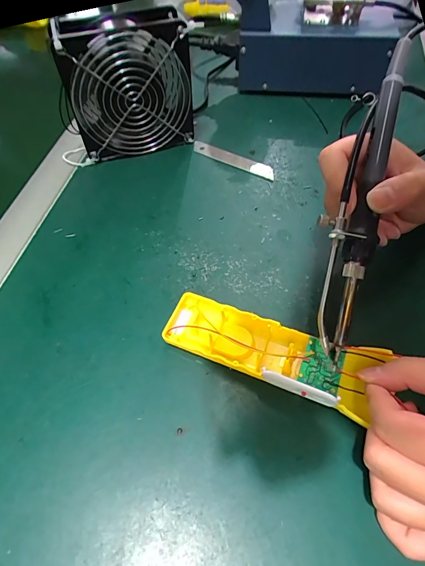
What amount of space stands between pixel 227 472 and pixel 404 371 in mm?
126

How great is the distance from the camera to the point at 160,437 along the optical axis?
0.775 ft

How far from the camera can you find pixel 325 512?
211mm

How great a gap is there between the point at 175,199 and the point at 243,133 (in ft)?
0.420

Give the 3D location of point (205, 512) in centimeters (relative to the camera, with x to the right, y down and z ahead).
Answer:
(-0.4, 13.9, 21.1)

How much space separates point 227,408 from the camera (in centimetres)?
24.4

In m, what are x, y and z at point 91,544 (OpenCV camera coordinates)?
(-0.071, 0.153, 0.204)

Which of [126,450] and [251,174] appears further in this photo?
[251,174]

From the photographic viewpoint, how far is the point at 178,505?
0.699ft

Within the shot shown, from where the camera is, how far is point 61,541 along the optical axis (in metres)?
0.204

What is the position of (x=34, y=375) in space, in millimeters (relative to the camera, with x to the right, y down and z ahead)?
(-131, 69, 258)

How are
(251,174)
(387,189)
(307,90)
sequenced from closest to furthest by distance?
1. (387,189)
2. (251,174)
3. (307,90)

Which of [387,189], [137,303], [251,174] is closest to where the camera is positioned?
[387,189]

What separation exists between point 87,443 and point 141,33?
33.2 cm

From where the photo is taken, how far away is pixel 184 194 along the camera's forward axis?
360 mm

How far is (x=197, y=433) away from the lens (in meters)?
0.237

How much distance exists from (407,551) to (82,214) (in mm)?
347

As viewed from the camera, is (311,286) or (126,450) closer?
(126,450)

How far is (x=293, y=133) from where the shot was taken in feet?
1.341

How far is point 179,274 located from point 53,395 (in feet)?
0.441

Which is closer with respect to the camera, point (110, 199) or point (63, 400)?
point (63, 400)

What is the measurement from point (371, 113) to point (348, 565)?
276 millimetres

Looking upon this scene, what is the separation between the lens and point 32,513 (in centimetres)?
21.1
